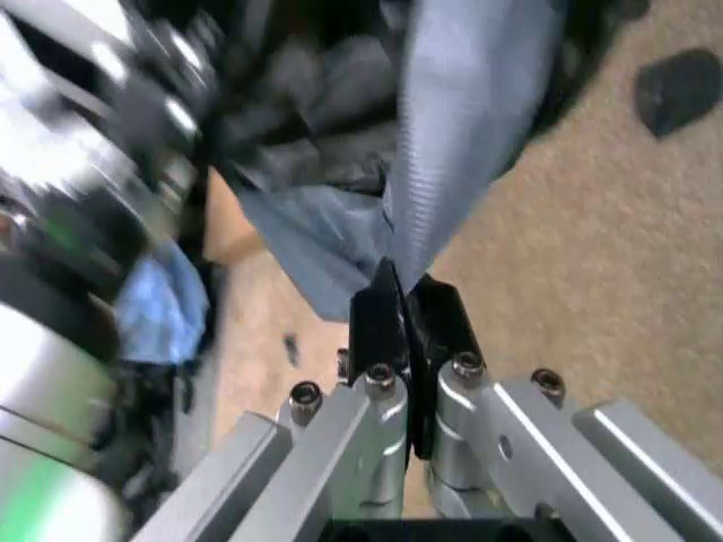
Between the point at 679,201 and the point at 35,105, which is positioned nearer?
the point at 35,105

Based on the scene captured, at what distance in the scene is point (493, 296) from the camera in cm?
41.6

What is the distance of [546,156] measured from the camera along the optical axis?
1.332 feet

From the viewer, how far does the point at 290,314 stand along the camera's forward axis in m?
0.637

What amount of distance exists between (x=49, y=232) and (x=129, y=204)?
0.030 meters

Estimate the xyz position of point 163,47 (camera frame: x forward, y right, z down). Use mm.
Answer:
(178, -95, -83)

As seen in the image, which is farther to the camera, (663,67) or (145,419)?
(145,419)

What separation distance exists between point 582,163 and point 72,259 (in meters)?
0.430

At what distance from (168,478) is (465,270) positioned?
70.8 cm

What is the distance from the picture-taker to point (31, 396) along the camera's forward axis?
12.3 cm

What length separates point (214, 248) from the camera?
2.453 ft

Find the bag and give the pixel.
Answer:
(469, 125)

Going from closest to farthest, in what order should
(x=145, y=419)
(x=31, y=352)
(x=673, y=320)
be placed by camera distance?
(x=31, y=352), (x=673, y=320), (x=145, y=419)

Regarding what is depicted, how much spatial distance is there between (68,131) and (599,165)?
0.433 m

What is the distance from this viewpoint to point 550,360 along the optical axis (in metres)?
0.365

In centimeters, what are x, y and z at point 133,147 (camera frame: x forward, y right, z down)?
(16.6, -10.2, -4.3)

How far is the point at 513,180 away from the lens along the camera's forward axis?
426 millimetres

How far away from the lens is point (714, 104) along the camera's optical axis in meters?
0.317
